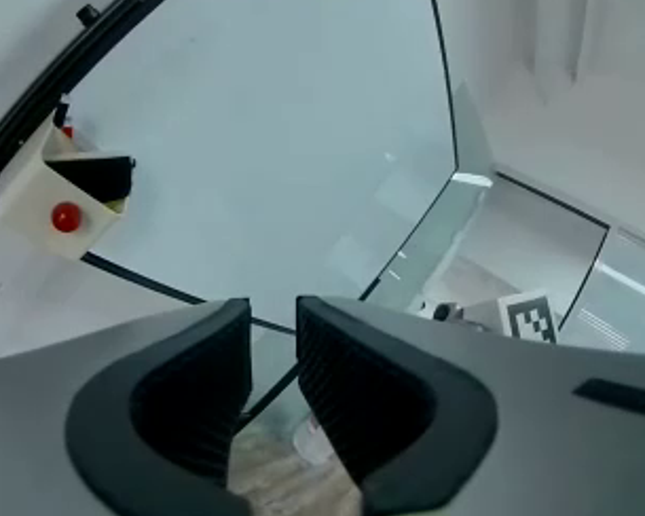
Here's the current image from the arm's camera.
**Question:** Can you see whether the box at <64, 195> or the spot at <409, 161> is farther from the camera? Use a full sentence.
**Answer:** Comparing the box at <64, 195> with the spot at <409, 161>, the object at greater depth is the spot at <409, 161>.

**Question:** From where the camera is, is the spot at <521, 263> the more distant one compared to the spot at <324, 237>? Write 1 for yes and 0 for no.
**Answer:** 1

**Question:** What is the range offset of the spot at <445, 75> behind the spot at <56, 176>, in centimetres? Use a full sentence.
**Answer:** The depth offset of the spot at <445, 75> relative to the spot at <56, 176> is 57.4 cm.

**Question:** Say the depth of the spot at <256, 286>. Measure in centimetres. Use a full sentence.
**Answer:** From the lens, the spot at <256, 286> is about 74.8 cm away.

**Question:** distance from the spot at <409, 161> to the box at <64, 195>, in centimetres? Use a full sentence.
**Answer:** Measured in 3D, the distance from the spot at <409, 161> to the box at <64, 195> is 87.5 cm.

**Question:** What is the Euclidean distance between the spot at <256, 286> and the spot at <521, 263>, in centimetres? Use a full sentence.
**Answer:** As the crow flies, the spot at <256, 286> to the spot at <521, 263> is 233.1 cm.

**Question:** How far is the spot at <404, 335> from where the picture was taken, in centimetres? Use a full sentence.
**Answer:** The camera is separated from the spot at <404, 335> by 9.6 cm.

